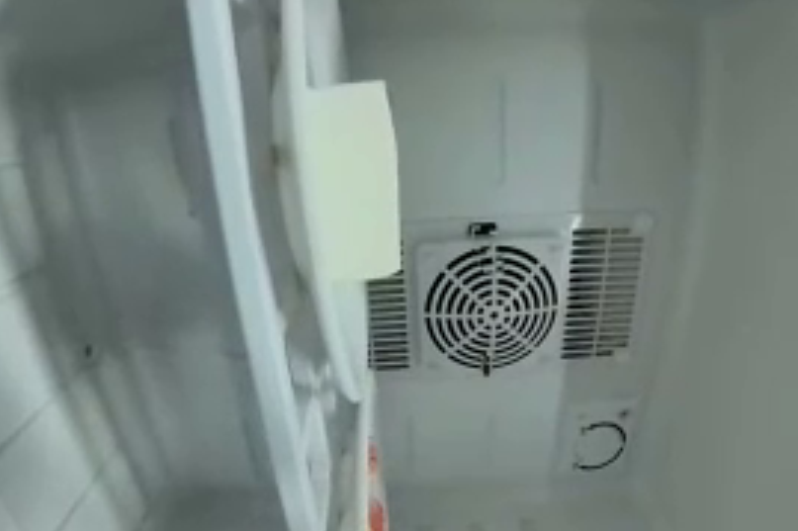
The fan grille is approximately 8.1 cm in width.
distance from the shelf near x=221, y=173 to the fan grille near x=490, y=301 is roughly 20.8 cm
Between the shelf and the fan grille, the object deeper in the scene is the fan grille.
